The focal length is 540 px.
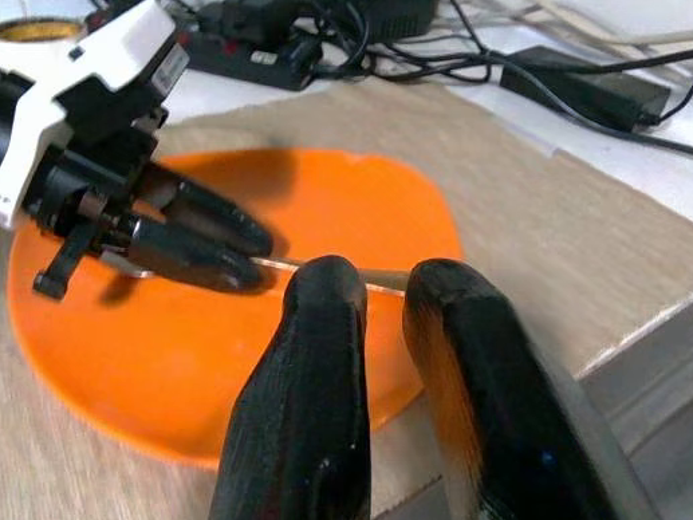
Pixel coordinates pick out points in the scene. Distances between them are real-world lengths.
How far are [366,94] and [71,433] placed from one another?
1.189 feet

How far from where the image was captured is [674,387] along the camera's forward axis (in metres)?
0.246

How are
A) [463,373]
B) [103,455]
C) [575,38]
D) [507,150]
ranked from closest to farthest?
1. [463,373]
2. [103,455]
3. [507,150]
4. [575,38]

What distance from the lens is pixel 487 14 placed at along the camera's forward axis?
1.825ft

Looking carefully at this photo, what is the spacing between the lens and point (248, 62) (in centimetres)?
47.7

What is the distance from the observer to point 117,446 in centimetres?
20.7

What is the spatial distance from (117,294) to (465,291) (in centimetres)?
22.2

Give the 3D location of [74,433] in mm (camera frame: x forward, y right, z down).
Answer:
(210, -106, 67)

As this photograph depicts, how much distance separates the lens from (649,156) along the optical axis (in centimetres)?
41.1

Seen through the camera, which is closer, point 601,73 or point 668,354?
point 668,354

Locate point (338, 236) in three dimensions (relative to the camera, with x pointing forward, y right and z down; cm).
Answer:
(30.4, -0.5, -1.4)

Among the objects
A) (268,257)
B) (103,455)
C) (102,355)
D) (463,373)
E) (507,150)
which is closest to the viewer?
(463,373)

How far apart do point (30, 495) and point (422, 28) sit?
1.890ft

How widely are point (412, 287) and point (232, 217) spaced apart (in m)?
0.195

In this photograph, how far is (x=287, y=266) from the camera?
279 millimetres

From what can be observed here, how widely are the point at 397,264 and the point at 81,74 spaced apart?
17.3 cm

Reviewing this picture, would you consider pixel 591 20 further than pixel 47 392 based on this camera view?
Yes

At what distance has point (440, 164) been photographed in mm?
382

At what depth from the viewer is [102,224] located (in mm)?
231

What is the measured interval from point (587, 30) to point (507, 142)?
153 mm

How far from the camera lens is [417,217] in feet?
1.023

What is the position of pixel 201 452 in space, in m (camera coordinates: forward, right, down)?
(0.201, -0.054, 0.071)
